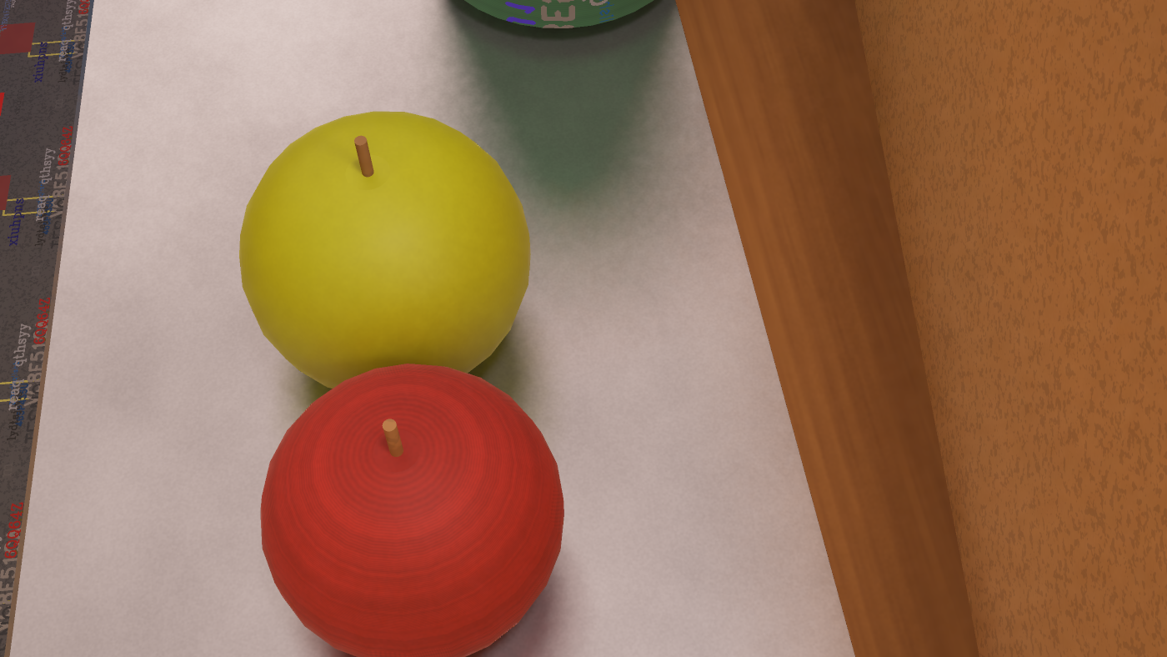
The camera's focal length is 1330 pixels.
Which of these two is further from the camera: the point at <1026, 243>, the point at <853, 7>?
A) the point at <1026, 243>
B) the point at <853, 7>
B)
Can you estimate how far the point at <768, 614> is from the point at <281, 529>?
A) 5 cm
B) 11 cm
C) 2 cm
B)
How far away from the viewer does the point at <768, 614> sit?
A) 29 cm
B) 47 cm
A)
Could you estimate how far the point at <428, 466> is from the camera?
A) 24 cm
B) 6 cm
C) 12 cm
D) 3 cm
A)
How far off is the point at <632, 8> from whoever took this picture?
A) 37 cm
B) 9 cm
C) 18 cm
A)
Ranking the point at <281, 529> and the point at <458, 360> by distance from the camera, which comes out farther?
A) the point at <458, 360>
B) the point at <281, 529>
A)
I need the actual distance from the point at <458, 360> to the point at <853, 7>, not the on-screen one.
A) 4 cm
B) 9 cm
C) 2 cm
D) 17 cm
D)
